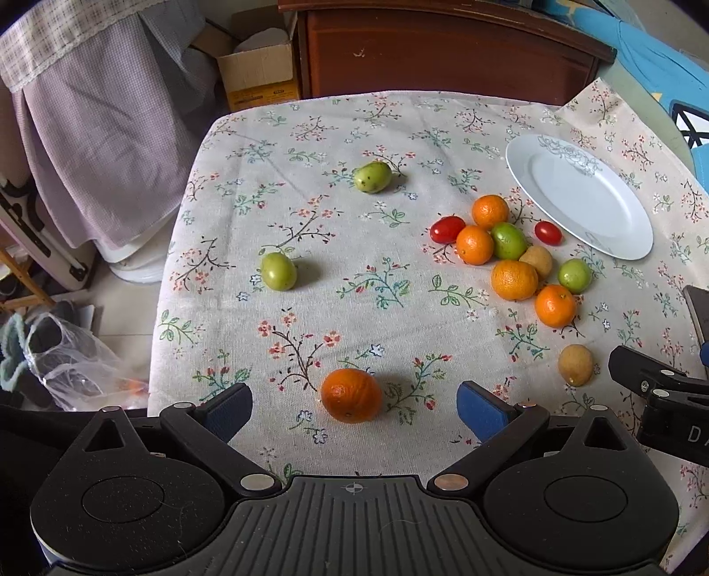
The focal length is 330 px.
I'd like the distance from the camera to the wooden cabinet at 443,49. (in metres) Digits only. 0.324
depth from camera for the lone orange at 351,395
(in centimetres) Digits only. 16.7
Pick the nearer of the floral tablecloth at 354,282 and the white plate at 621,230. floral tablecloth
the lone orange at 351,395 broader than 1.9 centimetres yes
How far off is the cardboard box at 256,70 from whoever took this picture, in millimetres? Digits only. 421
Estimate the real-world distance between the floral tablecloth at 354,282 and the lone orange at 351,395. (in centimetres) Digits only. 9.0
